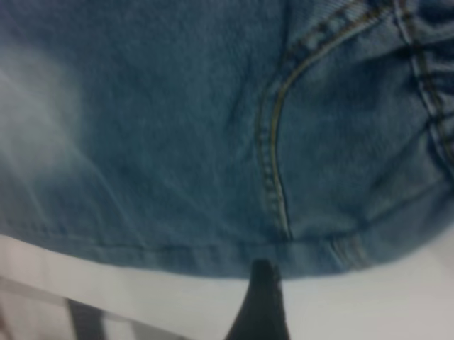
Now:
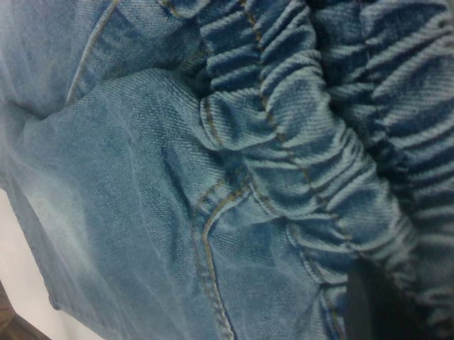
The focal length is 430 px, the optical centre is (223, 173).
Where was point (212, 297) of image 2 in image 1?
[265, 162]
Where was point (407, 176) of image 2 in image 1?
out of view
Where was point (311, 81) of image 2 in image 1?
out of view
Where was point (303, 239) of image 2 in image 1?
[436, 63]
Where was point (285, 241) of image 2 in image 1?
[409, 71]
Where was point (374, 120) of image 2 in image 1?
out of view
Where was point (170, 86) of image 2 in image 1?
out of view
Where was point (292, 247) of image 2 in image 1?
[417, 76]
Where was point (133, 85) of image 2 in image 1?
out of view
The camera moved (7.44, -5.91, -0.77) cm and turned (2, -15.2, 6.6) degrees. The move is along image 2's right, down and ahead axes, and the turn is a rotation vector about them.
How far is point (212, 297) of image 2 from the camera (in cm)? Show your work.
Match in image 1: (265, 162)
Lens distortion: small
Corrected for the turn = (265, 162) rotated by (-2, 15.2, -6.6) degrees = (385, 165)
Shift in x = 385 - 212 = 173 px
Pixels from centre = 385 - 223 = 162 px
Depth = (focal length * move right - pixels from centre * move ahead) / shift = (430 * 7.44 - 162 * (-0.77)) / 173 = (3199.2 - (-124.74)) / 173 = 3323.94 / 173 = 19.2 cm
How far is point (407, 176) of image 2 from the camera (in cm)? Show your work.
Match in image 1: out of view, so can't triangulate
Depth ≈ 10.1 cm
